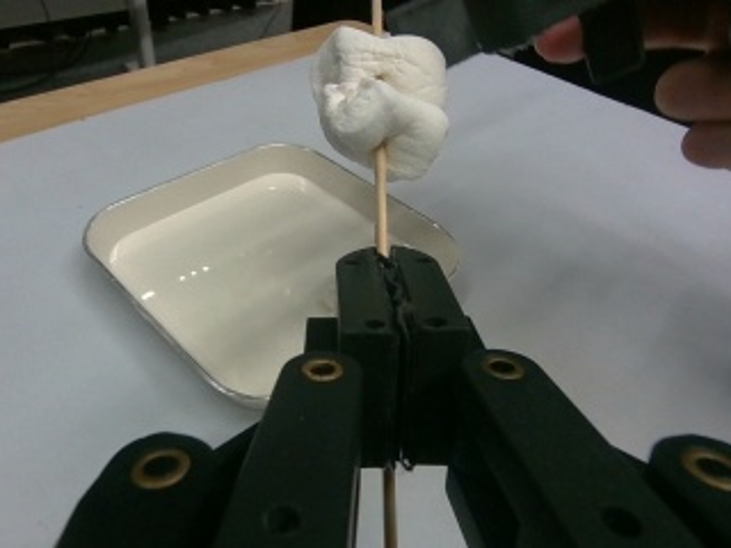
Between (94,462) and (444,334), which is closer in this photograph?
(444,334)

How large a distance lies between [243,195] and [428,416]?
0.24 m

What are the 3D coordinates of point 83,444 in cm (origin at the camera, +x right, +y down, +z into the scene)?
(-10.7, 6.4, 18.0)

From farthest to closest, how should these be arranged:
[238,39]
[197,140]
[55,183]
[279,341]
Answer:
1. [238,39]
2. [197,140]
3. [55,183]
4. [279,341]

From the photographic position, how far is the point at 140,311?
20.7 centimetres

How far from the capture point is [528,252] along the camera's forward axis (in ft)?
0.99

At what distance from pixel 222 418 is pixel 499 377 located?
152mm

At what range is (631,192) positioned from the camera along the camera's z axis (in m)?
0.37

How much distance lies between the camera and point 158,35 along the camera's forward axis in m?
1.97

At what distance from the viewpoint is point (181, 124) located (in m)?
0.35

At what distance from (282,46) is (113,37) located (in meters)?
1.79

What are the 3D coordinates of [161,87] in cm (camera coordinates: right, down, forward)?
(-18.4, -16.7, 43.4)

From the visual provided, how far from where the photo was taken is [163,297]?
9.24 inches

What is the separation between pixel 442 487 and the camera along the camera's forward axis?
0.624 feet

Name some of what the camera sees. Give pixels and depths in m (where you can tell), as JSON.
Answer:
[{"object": "puffy white marshmallow", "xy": [380, 101]}, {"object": "tray", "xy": [108, 224], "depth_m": 0.248}, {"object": "thin wooden skewer", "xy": [380, 215]}]

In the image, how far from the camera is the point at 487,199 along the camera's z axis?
0.34 metres

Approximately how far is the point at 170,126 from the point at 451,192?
0.20 meters

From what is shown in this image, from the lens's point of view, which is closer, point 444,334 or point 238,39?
point 444,334
